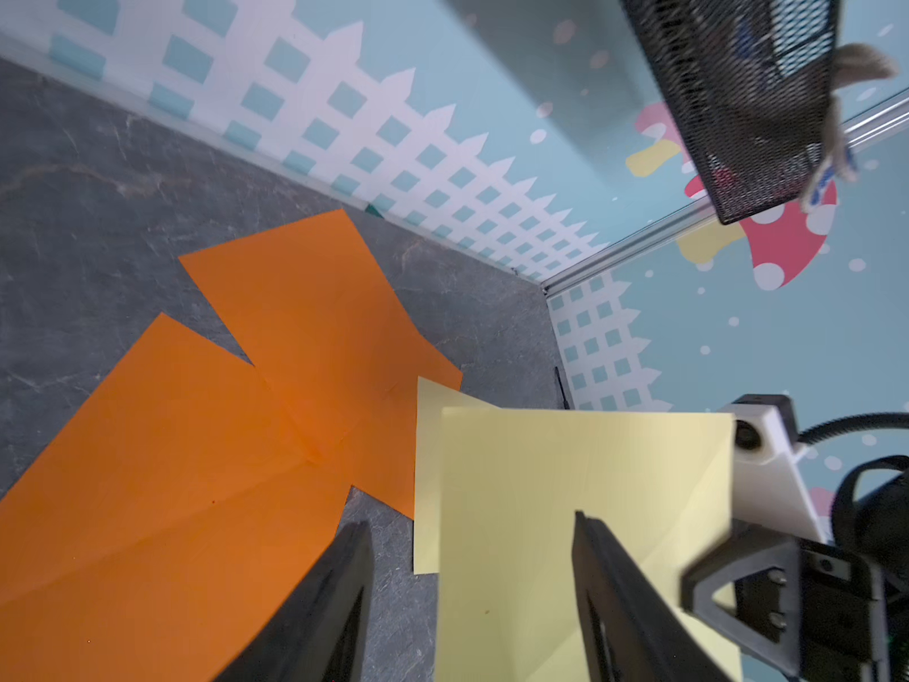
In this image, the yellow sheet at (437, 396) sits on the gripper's left.
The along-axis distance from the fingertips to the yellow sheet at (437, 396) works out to 32 centimetres.
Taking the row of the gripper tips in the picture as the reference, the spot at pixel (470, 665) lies below it.
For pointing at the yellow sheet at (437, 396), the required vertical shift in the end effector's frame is down.
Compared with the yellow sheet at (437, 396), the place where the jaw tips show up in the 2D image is lower.
